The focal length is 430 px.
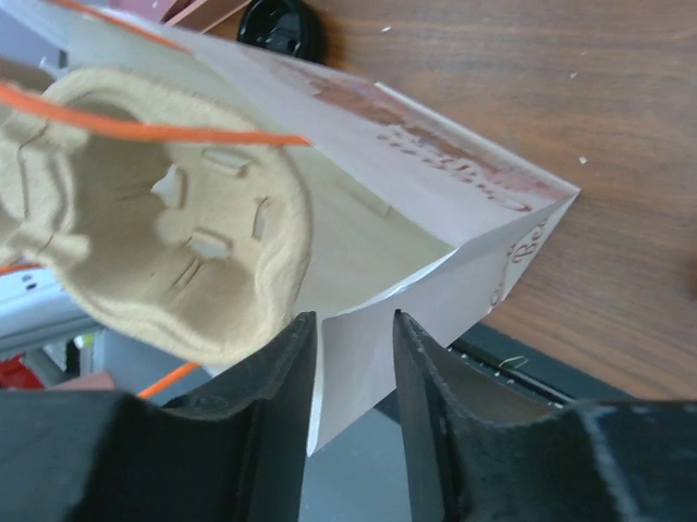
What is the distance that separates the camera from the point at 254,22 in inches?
17.01

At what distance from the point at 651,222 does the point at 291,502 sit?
1.103 ft

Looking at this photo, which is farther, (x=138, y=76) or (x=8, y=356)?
(x=8, y=356)

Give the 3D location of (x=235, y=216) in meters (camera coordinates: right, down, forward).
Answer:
(-0.051, -0.021, 0.180)

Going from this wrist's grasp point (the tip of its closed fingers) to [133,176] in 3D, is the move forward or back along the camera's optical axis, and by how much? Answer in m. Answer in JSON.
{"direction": "forward", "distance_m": 0.023}

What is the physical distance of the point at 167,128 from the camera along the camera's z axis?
0.130 metres

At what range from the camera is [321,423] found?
6.37 inches

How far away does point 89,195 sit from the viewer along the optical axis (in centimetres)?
16.2

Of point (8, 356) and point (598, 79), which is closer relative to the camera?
point (598, 79)

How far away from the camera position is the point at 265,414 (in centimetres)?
6.2

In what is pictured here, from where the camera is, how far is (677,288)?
31.2 cm

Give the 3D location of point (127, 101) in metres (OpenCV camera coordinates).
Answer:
(-0.071, -0.051, 0.131)

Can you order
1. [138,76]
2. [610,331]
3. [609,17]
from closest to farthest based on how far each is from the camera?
[138,76] < [609,17] < [610,331]

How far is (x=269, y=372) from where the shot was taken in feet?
0.297

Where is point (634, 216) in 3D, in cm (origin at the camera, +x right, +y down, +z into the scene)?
(20.8, -3.8, 31.8)

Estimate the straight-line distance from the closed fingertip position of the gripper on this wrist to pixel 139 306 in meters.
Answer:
0.089

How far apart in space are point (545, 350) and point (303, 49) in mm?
356

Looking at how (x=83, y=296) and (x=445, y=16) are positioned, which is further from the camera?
(x=445, y=16)

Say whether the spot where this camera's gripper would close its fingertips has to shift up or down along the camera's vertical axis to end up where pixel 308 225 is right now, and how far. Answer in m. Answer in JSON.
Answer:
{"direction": "up", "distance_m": 0.032}

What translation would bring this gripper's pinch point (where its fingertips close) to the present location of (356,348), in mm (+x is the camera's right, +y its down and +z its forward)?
(1, 13, 13)

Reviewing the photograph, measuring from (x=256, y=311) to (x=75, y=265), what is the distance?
0.077 m

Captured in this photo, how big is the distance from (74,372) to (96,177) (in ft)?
3.605

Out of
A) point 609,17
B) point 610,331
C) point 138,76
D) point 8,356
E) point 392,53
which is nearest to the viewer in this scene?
point 138,76

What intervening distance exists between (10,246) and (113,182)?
0.165 feet

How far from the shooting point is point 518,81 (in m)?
0.344

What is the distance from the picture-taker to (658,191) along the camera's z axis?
0.307 meters

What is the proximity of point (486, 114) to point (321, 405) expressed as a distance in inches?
11.86
